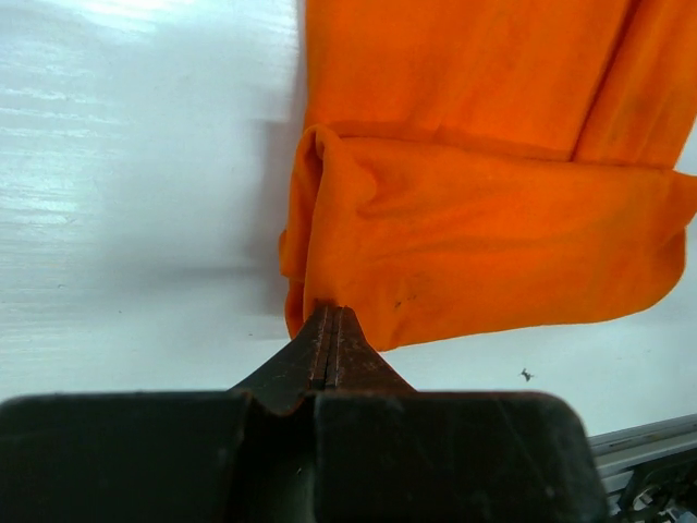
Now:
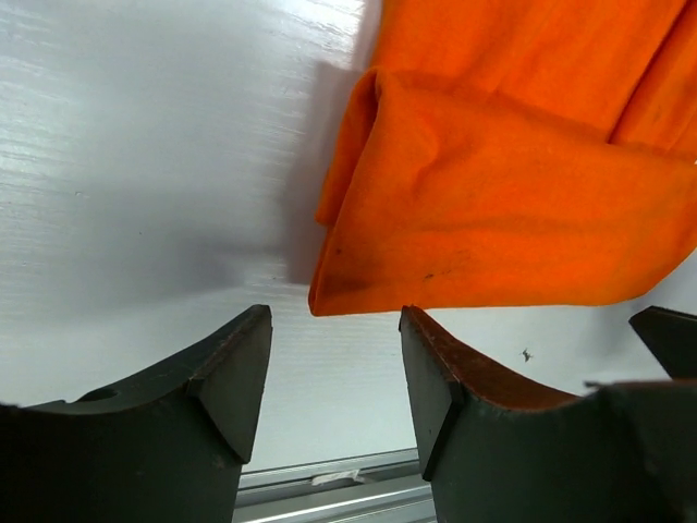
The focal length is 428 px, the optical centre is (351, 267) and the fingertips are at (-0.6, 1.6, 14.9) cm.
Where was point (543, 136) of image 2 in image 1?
[482, 164]
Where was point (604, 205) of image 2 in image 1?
[561, 219]
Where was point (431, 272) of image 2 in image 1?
[399, 300]
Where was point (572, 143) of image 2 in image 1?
[513, 167]
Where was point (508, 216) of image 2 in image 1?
[461, 240]
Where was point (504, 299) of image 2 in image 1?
[480, 320]
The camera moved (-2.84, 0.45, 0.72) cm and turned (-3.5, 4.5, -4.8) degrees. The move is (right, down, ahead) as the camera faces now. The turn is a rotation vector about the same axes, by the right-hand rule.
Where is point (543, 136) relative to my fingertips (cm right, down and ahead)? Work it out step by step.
In image 1: (482, 164)
Lens distortion: small
With the camera's turn undone = (482, 164) rotated by (3.5, -4.5, 4.8) degrees = (457, 148)
Parallax in x = 457 - 543 = -86 px
Pixels from centre = 457 - 351 = 106 px
Depth = (focal length · move right - pixels from centre · move ahead) / parallax = (428 · (-2.84) - 106 · 0.72) / (-86) = (-1215.52 - 76.32) / (-86) = -1291.84 / (-86) = 15.0 cm
Right of the camera = (x - centre x) · depth / focal length = (543 - 351) · 15.0 / 428 = 6.7 cm
Down from the camera = (y - centre y) · depth / focal length = (136 - 267) · 15.0 / 428 = -4.6 cm
Offset = (right, down, depth) - fingertips = (6.7, -4.6, 15.0) - (-0.6, 1.6, 14.9) = (7.3, -6.2, 0.1) cm
Would the fingertips close on that exact spot? no
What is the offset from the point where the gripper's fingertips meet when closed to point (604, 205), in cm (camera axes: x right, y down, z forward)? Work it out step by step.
In image 1: (561, 219)
Lens distortion: small
With the camera's turn undone = (561, 219) rotated by (3.5, -4.5, 4.8) degrees = (526, 210)
Parallax in x = 526 - 604 = -78 px
Pixels from centre = 526 - 351 = 175 px
Depth = (focal length · move right - pixels from centre · move ahead) / parallax = (428 · (-2.84) - 175 · 0.72) / (-78) = (-1215.52 - 126) / (-78) = -1341.52 / (-78) = 17.2 cm
Right of the camera ≈ 10.3 cm
Down from the camera ≈ -2.5 cm
Offset = (right, down, depth) - fingertips = (10.3, -2.5, 17.2) - (-0.6, 1.6, 14.9) = (10.9, -4.1, 2.3) cm
Would the fingertips close on that exact spot? no
